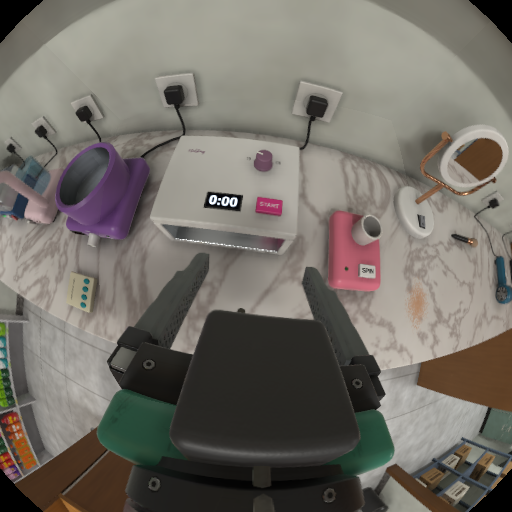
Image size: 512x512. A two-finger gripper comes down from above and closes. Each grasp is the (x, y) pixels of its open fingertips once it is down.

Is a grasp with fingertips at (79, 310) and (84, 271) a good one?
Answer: Yes

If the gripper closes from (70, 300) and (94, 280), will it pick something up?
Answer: No

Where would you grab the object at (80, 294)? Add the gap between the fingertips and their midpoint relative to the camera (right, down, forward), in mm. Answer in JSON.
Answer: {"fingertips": [[77, 311], [86, 271]], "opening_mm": 87, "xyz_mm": [-355, 72, 296]}

